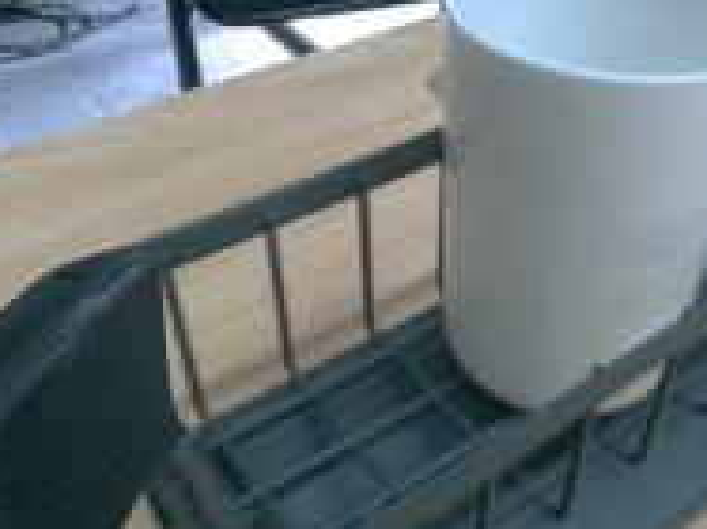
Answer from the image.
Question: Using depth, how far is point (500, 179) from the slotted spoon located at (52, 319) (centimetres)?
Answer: slotted spoon not found

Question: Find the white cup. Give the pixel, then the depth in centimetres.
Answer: (599, 156), 15.5 cm

